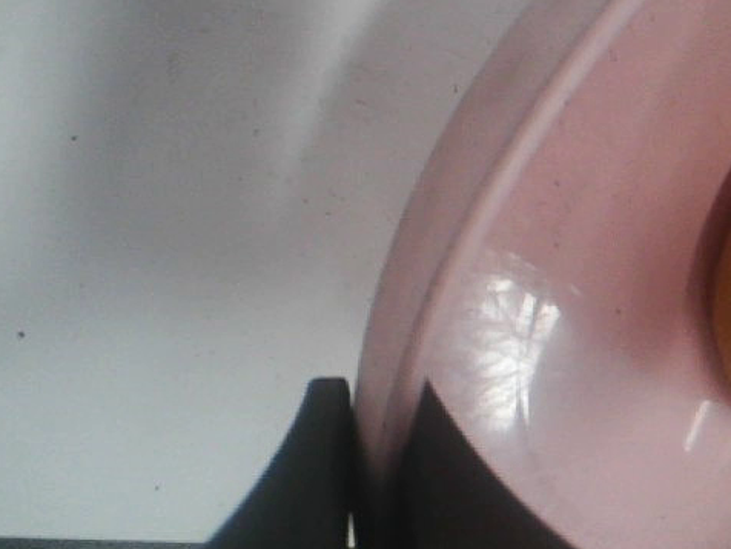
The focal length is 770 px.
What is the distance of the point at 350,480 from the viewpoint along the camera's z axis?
0.095 m

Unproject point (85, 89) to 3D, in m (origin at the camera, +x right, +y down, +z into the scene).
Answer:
(-0.055, -0.036, 0.148)

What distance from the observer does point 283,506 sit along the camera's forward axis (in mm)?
80

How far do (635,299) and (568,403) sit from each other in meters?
0.022

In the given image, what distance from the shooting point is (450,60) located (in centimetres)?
19.0

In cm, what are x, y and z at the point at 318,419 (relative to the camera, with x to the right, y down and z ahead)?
(-0.6, 1.8, 9.9)

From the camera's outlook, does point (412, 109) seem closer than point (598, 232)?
No

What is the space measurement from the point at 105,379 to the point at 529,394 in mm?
94

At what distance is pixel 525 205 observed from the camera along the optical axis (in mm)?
118

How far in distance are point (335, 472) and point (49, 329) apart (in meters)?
0.098

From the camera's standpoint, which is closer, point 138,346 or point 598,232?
point 598,232

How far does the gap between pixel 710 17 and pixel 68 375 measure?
0.464 ft

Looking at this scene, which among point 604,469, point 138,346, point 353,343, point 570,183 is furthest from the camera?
point 353,343

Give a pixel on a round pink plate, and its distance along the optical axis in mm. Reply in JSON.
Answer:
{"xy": [582, 352], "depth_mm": 137}

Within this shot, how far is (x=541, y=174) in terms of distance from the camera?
11.7 centimetres

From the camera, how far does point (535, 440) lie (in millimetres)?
138

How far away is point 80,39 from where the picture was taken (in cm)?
14.5

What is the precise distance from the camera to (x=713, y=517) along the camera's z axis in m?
0.159
